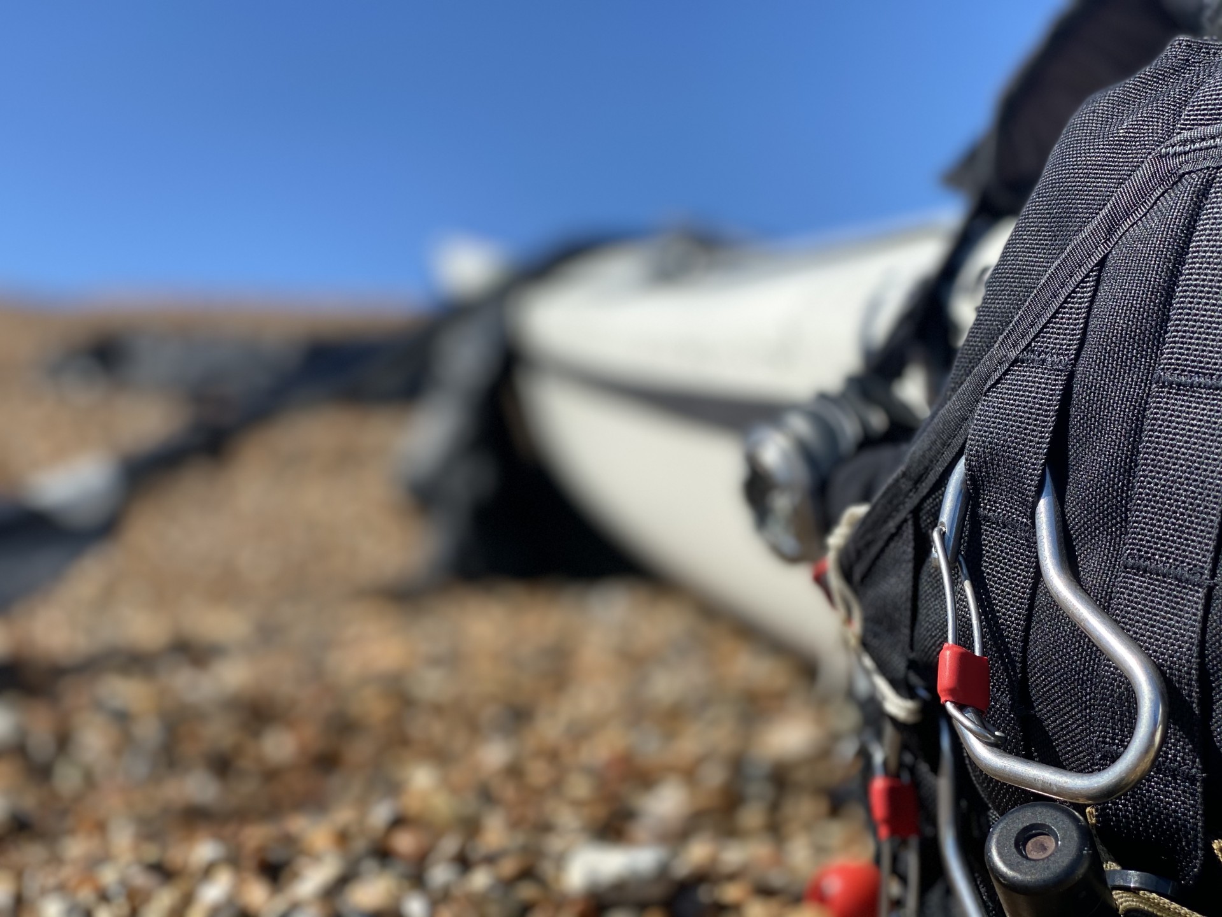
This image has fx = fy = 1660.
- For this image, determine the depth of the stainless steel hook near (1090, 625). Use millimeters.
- 525 millimeters
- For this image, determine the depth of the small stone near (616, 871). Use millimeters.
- 796 millimeters
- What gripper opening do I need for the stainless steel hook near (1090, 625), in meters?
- 0.061 meters
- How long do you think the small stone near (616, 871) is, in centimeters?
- 4.9 centimeters
